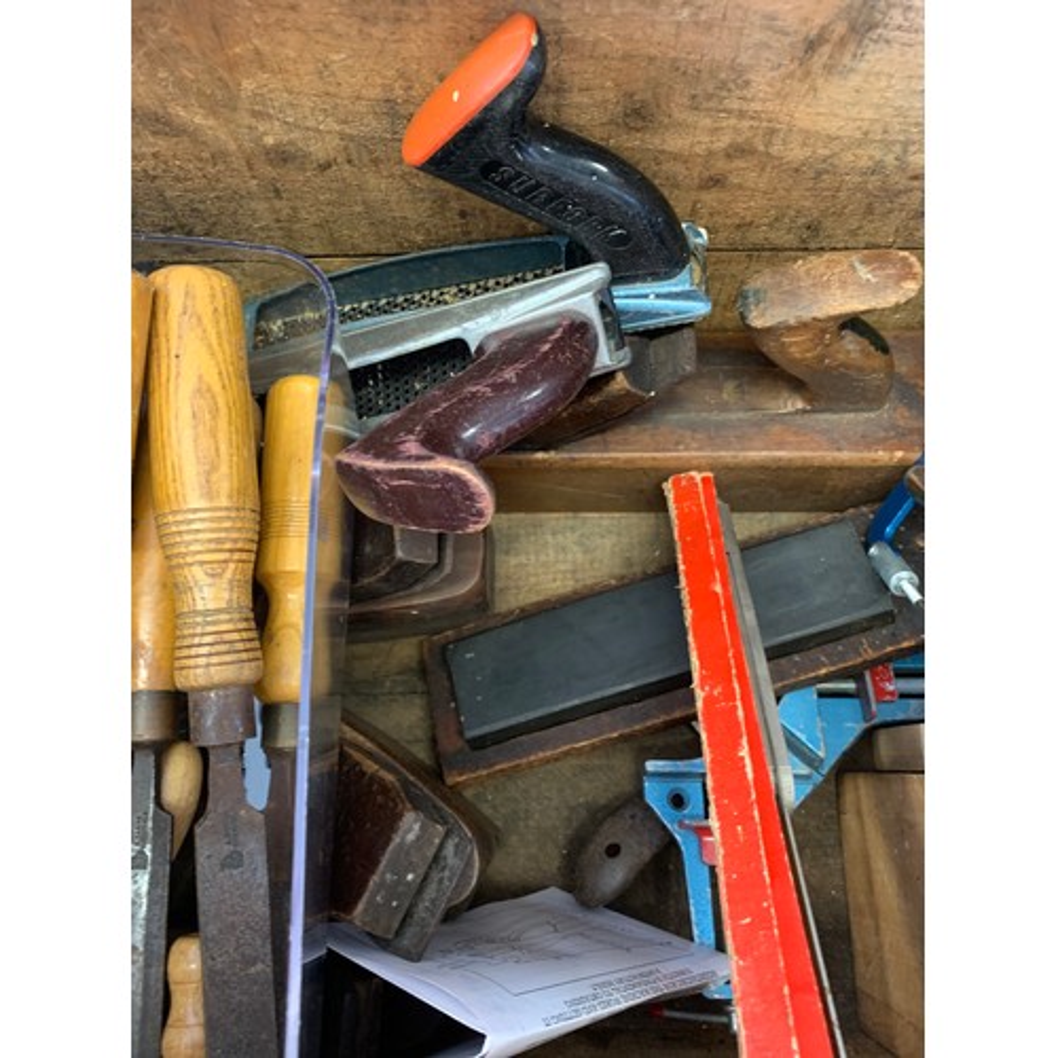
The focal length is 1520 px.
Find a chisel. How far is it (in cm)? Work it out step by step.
Position in the image: (282, 623)
Opposite edges: (282, 1004), (295, 375)
Apparent size = sqrt((295 - 282)^2 + (1004 - 375)^2) = 629 px
Physical size ≈ 22.6 cm
Distance from the camera = focal length * physical size / apparent size = 1520 * 22.6 / 629 = 54.6 cm
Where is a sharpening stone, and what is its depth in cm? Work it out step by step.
Position in the image: (652, 633)
Opposite edges: (458, 697), (872, 570)
Apparent size = sqrt((872 - 458)^2 + (697 - 570)^2) = 433 px
Physical size ≈ 19.8 cm
Distance from the camera = focal length * physical size / apparent size = 1520 * 19.8 / 433 = 69.5 cm
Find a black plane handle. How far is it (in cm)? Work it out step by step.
Position in the image: (540, 159)
Opposite edges: (443, 81), (680, 271)
Apparent size = sqrt((680 - 443)^2 + (271 - 81)^2) = 304 px
Physical size ≈ 10.9 cm
Distance from the camera = focal length * physical size / apparent size = 1520 * 10.9 / 304 = 54.5 cm
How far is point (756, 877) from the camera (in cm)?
53.5
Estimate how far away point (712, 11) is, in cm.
54.2
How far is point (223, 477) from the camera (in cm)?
51.8
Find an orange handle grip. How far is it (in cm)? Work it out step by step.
Position in the image: (204, 472)
Opposite edges: (191, 265), (216, 688)
Apparent size = sqrt((216 - 191)^2 + (688 - 265)^2) = 424 px
Physical size ≈ 14.5 cm
Distance from the camera = focal length * physical size / apparent size = 1520 * 14.5 / 424 = 52.0 cm
